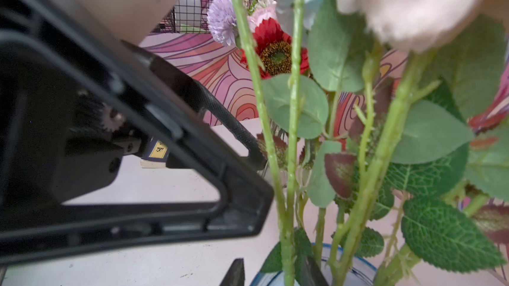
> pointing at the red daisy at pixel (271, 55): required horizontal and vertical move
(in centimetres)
right by 0.1 cm, up by 7.7 cm
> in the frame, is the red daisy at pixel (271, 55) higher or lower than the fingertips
higher
